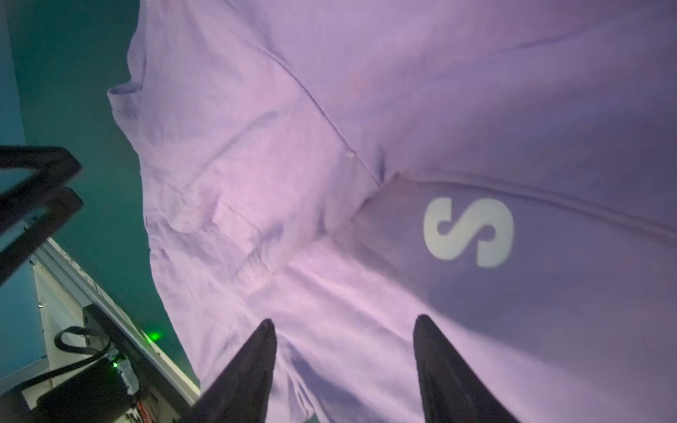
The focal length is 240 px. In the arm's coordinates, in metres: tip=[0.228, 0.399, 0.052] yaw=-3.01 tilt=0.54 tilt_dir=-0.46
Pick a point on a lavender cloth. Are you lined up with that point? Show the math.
Lavender cloth: at (455, 138)
Going straight down, the gripper lands at: (366, 288)
Gap right in the picture: about 0.037 m
Gap up in the picture: about 0.071 m
Picture right, in the arm's axes = (cos(yaw), sin(yaw)) = (cos(-3.01), sin(-3.01)) = (-0.991, -0.131)
Picture up, in the arm's axes = (-sin(yaw), cos(yaw)) = (0.131, -0.991)
Move = gap right * picture right + gap up * picture up = 0.037 * (-0.991, -0.131) + 0.071 * (0.131, -0.991) = (-0.027, -0.075) m
New position = tip + move = (0.228, 0.399) + (-0.027, -0.075) = (0.201, 0.324) m
Distance to move = sqrt((-0.027)^2 + (-0.075)^2) = 0.080 m
Lined up (within 0.02 m)? 0.080 >= 0.02, so no
